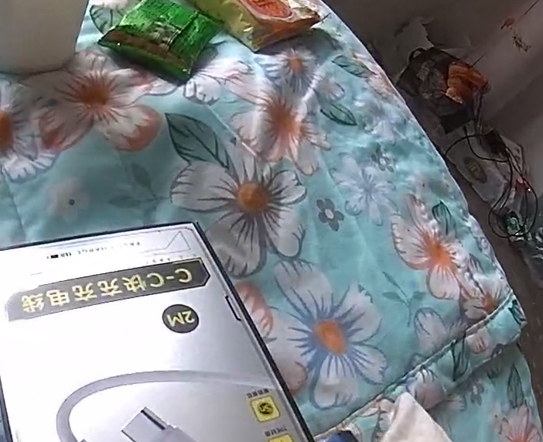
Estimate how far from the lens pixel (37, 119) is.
About 19.6 cm.

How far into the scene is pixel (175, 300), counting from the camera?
About 14.4 cm.

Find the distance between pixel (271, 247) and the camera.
About 22.4 cm.

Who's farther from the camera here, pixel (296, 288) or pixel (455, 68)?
Pixel (455, 68).

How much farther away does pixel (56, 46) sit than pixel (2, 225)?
About 4.5 cm.

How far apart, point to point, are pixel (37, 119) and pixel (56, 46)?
About 4.3 cm.

